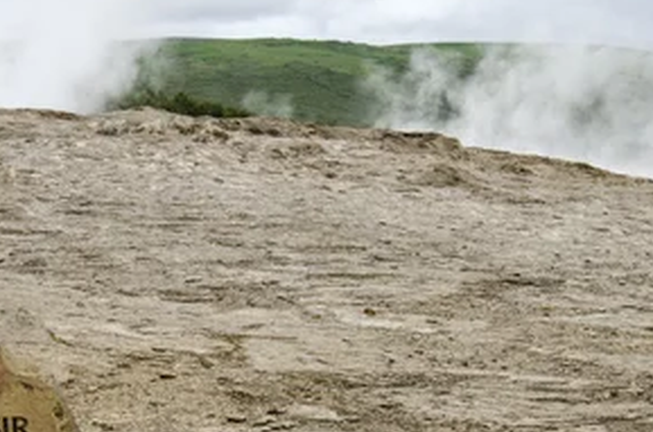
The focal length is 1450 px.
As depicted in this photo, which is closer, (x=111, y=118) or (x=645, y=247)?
(x=645, y=247)

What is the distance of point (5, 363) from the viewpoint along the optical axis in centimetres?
724

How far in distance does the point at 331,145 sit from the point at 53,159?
16.8 ft

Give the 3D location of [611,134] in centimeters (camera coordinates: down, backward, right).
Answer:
(-260, -4584, 907)

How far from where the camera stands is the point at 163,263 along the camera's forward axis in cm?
1672

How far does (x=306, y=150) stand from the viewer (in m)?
24.0

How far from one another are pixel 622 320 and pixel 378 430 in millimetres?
5011

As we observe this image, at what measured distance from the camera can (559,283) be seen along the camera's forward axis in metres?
16.7

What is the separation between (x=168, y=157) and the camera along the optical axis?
2247 centimetres

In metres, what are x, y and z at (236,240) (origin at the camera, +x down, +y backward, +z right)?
(0.31, -18.12, -1.12)

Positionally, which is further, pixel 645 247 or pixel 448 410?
pixel 645 247

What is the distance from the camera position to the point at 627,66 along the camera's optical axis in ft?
210

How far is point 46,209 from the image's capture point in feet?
62.4

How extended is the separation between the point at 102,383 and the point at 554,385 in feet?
12.4

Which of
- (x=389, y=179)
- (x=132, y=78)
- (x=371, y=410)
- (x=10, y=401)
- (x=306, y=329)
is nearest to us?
(x=10, y=401)

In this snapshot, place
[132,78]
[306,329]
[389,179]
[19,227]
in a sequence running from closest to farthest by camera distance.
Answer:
[306,329], [19,227], [389,179], [132,78]

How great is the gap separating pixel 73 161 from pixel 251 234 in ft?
14.2

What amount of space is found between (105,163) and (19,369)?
14.7 m

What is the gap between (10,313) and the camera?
13.8 m

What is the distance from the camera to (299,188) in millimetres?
21439

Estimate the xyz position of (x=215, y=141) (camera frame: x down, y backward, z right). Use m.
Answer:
(-1.21, -23.83, -1.80)

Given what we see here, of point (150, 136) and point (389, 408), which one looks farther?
point (150, 136)

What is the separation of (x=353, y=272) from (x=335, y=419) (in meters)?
5.80
